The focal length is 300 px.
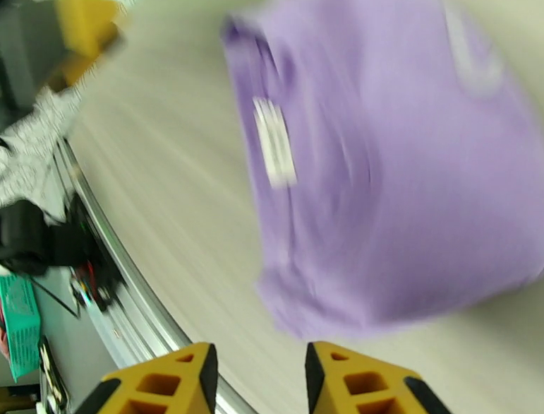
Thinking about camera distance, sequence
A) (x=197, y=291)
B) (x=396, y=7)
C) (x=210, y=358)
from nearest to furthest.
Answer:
(x=210, y=358), (x=396, y=7), (x=197, y=291)

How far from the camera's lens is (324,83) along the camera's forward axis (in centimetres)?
19.4

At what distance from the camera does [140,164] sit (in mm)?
303

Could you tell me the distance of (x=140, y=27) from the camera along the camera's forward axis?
14.43 inches

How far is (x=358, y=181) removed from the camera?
0.179 metres

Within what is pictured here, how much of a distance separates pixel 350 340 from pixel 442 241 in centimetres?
8.5

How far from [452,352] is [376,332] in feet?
0.179

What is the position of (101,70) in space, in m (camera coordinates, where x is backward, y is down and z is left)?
(-0.420, -0.246, 0.305)

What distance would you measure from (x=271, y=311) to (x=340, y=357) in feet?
0.420

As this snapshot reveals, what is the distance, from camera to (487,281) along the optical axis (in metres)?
0.133

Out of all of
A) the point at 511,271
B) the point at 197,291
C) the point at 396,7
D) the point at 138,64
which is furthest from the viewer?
the point at 138,64

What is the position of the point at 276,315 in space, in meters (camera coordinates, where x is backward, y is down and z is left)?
(-0.197, 0.075, -0.004)

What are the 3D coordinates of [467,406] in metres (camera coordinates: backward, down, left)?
(-0.122, 0.130, -0.130)

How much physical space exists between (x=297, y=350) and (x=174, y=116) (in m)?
0.243

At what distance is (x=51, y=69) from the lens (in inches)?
3.81

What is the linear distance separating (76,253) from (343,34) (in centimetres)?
37.9

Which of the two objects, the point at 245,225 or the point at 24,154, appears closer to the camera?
the point at 245,225

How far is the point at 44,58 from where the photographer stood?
0.090 metres

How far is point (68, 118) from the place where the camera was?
0.488 meters

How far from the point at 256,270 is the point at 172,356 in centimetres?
14.0

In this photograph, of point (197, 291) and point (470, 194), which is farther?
point (197, 291)

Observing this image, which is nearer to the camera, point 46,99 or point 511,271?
point 511,271

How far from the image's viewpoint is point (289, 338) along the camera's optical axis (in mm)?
195
